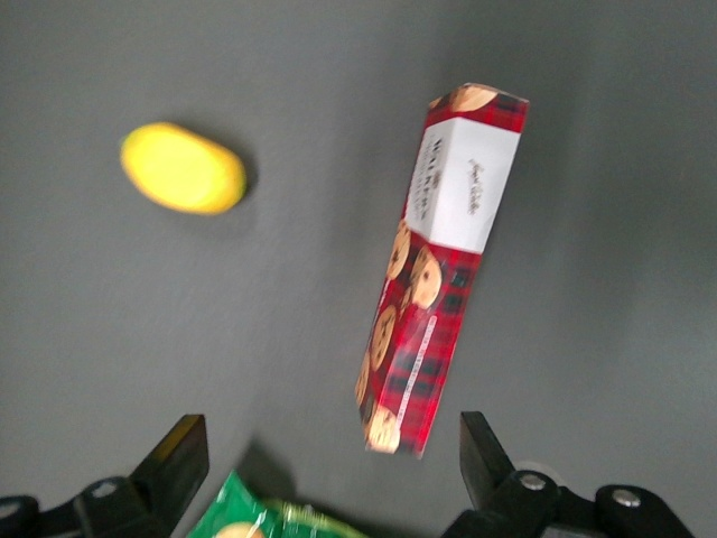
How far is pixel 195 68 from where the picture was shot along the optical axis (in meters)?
0.308

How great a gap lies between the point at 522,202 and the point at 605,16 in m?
0.142

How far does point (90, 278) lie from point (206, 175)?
14.0cm

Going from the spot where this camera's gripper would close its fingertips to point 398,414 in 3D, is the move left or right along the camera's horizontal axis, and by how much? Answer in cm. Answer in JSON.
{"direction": "right", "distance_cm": 3.5}

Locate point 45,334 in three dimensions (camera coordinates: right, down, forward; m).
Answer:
(-0.252, 0.047, 0.344)

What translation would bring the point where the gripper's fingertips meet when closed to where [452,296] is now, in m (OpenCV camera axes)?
(0.066, -0.040, 0.095)

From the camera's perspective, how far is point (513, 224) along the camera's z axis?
0.342 meters

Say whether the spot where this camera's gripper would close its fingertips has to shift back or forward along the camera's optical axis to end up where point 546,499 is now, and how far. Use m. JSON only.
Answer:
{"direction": "back", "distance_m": 0.067}

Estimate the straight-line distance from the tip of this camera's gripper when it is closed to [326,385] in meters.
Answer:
0.204

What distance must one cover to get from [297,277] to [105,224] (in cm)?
15.0

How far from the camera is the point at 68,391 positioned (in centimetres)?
35.5

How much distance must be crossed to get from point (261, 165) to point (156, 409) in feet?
0.723

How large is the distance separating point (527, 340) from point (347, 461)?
0.611 feet

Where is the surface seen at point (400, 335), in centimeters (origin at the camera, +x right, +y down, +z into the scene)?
(2.4, 3.8, 27.2)

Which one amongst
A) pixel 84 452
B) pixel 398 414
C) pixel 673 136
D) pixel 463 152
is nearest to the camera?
pixel 463 152

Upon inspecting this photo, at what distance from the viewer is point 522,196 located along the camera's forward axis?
1.107ft

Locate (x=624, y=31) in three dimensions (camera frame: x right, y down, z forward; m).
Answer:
(0.191, -0.177, 0.315)

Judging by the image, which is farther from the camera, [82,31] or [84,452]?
[84,452]

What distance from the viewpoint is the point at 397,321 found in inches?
11.22

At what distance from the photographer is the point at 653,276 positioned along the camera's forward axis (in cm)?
35.6

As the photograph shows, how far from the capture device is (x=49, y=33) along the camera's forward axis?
0.299 metres

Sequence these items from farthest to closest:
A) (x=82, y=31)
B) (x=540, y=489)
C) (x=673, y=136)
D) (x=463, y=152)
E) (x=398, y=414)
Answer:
(x=673, y=136) > (x=82, y=31) > (x=398, y=414) > (x=463, y=152) > (x=540, y=489)

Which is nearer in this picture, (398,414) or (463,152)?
(463,152)

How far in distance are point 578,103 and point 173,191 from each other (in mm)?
298

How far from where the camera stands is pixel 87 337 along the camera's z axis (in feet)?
1.134

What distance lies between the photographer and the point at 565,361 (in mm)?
369

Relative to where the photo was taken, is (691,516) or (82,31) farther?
(691,516)
